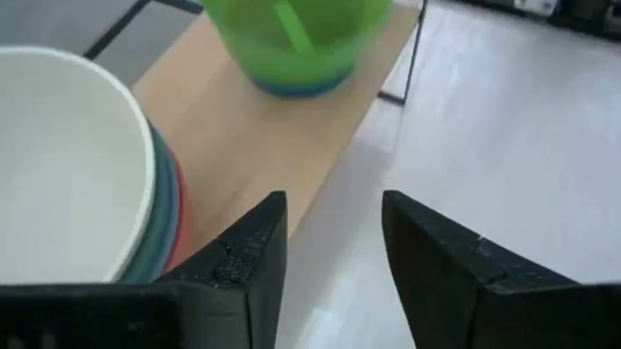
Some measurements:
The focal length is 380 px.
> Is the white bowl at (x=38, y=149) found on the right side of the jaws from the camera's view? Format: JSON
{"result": false}
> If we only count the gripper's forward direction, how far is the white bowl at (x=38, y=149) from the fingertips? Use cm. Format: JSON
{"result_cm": 8}
